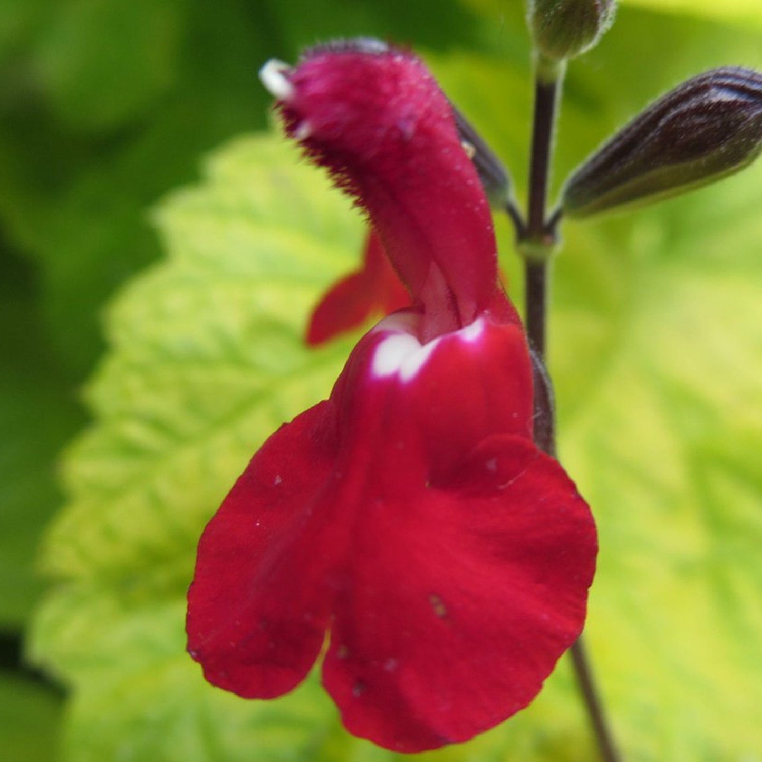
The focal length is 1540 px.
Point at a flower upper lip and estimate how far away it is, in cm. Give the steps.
Pixel: (397, 169)
Opposite edges: (321, 48), (484, 308)
Apparent size = sqrt((484 - 321)**2 + (308 - 48)**2) = 307 px
Actual size ~ 1.2 cm
Distance = focal length * actual size / apparent size = 1540 * 1.2 / 307 = 6.0 cm
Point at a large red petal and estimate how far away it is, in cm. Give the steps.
Pixel: (460, 600)
Opposite edges: (364, 735), (556, 463)
Apparent size = sqrt((556 - 364)**2 + (735 - 463)**2) = 333 px
Actual size ~ 1.2 cm
Distance = focal length * actual size / apparent size = 1540 * 1.2 / 333 = 5.5 cm
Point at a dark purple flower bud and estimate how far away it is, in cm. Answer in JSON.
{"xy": [484, 162], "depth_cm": 7.0}
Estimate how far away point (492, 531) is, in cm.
5.7
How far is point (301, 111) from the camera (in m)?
0.062
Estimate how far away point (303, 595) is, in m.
0.057
